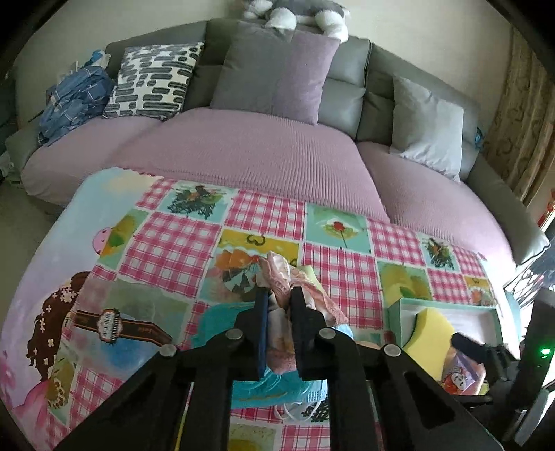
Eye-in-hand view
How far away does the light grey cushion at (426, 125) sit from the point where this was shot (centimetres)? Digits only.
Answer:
61.0
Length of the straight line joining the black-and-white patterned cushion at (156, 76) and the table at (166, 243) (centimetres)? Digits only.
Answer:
79.8
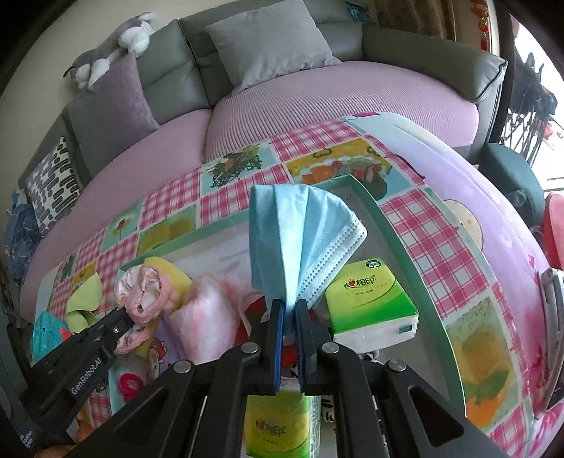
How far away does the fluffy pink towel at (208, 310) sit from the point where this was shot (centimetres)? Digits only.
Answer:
12.2
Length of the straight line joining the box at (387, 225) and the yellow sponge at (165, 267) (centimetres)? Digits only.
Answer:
20.2
